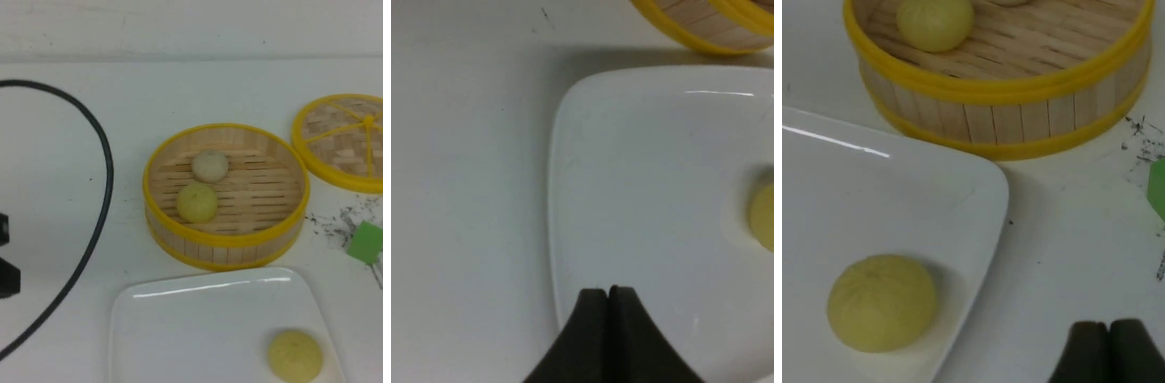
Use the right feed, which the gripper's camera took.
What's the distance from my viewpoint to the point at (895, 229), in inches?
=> 16.3
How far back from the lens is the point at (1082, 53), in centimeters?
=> 46.6
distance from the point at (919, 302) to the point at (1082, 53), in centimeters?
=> 22.7
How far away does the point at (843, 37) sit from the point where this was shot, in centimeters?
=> 55.7
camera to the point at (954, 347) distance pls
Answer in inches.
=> 14.2
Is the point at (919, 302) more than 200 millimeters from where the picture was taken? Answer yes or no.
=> yes
